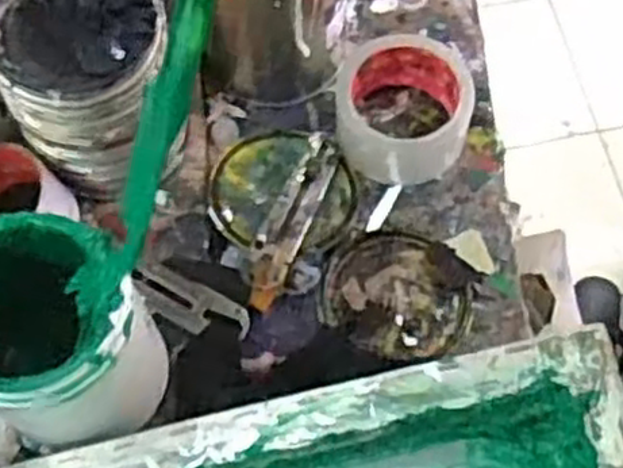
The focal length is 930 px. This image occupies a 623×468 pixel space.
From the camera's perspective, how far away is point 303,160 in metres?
0.664

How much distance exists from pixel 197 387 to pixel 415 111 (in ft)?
0.856

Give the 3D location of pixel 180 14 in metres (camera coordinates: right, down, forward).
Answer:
(-0.054, -0.090, 0.388)

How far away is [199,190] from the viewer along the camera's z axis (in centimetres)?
65.1

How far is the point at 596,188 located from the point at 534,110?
18.8 cm

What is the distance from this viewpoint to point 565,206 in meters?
1.603

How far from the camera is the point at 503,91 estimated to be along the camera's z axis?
1.710 meters

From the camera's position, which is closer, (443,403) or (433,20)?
(443,403)

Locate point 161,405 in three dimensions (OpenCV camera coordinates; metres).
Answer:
(-0.093, 0.107, 0.583)

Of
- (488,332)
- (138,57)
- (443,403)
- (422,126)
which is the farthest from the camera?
(422,126)

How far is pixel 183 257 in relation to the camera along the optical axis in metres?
0.628

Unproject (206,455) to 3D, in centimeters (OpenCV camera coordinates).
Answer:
(-5.5, 11.7, 49.1)

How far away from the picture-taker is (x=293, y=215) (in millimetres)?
640

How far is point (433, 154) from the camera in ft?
2.190

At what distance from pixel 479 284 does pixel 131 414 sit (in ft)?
0.801

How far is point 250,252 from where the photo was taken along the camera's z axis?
62.3 centimetres

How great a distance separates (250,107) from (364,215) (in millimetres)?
122

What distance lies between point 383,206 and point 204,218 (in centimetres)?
12.6

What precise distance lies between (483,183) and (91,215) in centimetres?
27.6

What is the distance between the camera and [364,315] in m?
0.621

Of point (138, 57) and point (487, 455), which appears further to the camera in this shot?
point (138, 57)

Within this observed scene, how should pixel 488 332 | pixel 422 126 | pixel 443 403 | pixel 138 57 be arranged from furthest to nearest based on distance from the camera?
pixel 422 126
pixel 488 332
pixel 138 57
pixel 443 403
